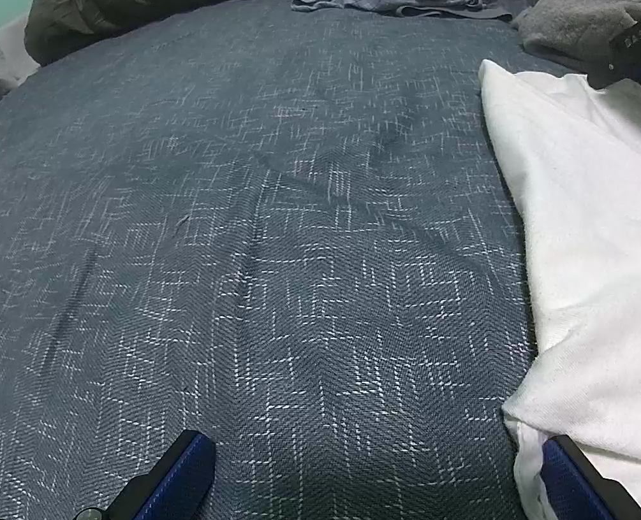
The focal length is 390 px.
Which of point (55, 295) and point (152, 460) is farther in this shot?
point (55, 295)

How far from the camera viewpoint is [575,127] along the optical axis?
0.572 feet

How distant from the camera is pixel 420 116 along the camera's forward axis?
222 millimetres

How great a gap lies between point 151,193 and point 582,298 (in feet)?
0.665

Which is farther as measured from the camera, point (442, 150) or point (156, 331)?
point (442, 150)

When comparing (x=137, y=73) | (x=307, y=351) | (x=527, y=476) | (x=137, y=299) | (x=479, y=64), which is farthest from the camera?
(x=137, y=73)

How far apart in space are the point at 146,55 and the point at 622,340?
1.815 ft

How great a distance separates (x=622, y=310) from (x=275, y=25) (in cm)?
47.6

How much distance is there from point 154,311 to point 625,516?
158mm

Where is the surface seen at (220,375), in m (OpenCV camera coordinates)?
(-0.033, 0.036, 0.119)

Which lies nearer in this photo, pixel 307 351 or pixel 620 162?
pixel 307 351

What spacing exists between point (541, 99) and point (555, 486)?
0.204 meters

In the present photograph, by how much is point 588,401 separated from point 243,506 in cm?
10.0

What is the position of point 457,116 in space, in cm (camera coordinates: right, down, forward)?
(8.0, -9.1, 22.1)

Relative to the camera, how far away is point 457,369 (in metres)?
0.111

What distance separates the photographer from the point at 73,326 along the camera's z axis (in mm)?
141

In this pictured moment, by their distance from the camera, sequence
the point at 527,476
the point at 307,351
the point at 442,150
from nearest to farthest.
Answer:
the point at 527,476
the point at 307,351
the point at 442,150

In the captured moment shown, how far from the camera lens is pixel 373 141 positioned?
0.204 m

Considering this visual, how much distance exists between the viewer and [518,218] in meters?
0.154

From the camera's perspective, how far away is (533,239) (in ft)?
0.404

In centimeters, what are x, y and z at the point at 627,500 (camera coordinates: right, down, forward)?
(6.4, 4.9, 5.2)

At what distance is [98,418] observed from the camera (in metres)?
0.112

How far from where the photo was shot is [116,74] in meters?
0.400
